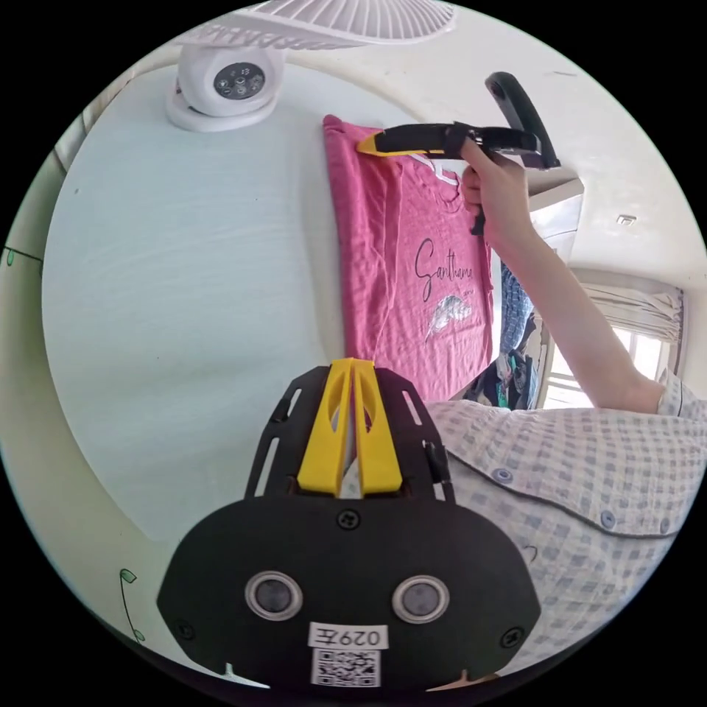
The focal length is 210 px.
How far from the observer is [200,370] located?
154 mm

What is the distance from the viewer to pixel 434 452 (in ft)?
0.234

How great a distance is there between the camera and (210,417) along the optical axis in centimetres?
16.5

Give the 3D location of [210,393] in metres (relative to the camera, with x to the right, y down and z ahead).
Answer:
(-0.137, 0.032, 0.163)

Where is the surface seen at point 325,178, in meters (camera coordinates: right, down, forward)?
(-0.038, -0.210, 0.184)

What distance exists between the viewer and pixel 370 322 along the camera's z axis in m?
0.255

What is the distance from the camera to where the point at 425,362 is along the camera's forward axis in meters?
0.359

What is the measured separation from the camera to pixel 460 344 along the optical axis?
0.443m

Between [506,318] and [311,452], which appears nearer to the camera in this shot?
[311,452]

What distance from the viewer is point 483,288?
19.50 inches

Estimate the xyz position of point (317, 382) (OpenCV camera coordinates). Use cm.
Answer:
(-2.0, 1.1, 10.1)

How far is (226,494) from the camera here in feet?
0.591

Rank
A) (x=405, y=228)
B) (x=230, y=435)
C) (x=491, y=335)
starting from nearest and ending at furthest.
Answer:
(x=230, y=435) < (x=405, y=228) < (x=491, y=335)

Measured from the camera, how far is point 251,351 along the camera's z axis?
18.2cm

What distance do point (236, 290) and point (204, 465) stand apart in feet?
0.591

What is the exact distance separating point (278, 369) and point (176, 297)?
0.119 metres

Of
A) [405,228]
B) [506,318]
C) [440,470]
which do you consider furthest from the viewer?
[506,318]

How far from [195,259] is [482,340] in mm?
647

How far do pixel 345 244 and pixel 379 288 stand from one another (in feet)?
0.232

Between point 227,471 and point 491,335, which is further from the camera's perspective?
point 491,335

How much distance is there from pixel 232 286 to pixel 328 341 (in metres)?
0.116

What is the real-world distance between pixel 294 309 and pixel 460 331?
1.233 ft

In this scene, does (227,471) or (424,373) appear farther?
(424,373)
